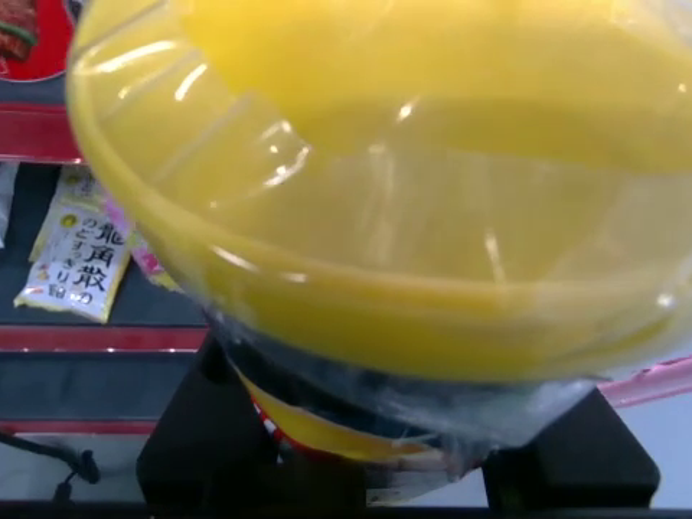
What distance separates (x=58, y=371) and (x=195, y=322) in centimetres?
53.6

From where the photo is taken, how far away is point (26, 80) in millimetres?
316

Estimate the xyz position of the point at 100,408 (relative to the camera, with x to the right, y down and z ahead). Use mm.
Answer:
(-523, 318, 996)

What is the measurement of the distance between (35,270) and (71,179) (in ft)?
0.557

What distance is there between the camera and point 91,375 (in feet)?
3.340

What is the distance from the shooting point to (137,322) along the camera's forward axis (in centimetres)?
68.5

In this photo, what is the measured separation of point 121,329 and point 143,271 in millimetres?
89

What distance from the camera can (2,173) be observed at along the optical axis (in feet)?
2.427

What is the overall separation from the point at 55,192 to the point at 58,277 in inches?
6.52

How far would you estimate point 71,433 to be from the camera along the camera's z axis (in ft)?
3.310

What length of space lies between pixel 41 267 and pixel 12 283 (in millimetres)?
55

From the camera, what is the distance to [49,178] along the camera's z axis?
0.773 m

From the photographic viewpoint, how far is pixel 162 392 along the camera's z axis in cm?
101.8

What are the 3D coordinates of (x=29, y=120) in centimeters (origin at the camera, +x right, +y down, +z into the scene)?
(-21.7, -9.6, 32.0)

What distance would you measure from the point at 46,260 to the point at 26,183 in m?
0.175

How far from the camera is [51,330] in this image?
26.33 inches

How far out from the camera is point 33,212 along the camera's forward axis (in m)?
0.742

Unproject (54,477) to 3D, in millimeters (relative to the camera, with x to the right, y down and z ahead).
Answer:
(-634, 475, 1015)
